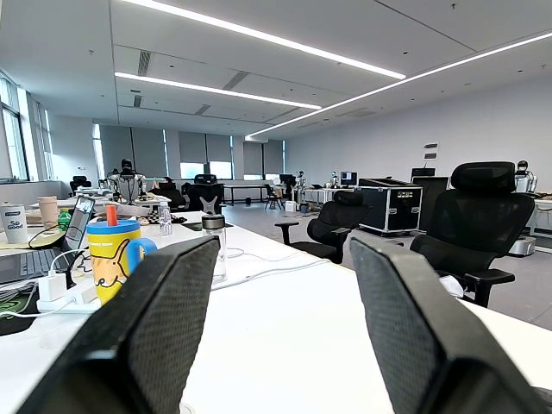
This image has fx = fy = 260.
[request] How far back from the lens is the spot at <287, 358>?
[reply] roughly 41.8 cm
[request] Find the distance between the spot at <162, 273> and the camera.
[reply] roughly 6.6 cm
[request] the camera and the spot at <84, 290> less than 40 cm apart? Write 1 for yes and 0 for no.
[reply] 0
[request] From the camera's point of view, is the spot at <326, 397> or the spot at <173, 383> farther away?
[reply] the spot at <326, 397>
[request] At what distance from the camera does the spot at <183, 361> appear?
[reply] roughly 7.2 cm
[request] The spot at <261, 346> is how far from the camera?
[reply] roughly 45.0 cm
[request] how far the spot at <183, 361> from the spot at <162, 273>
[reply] roughly 2.6 cm
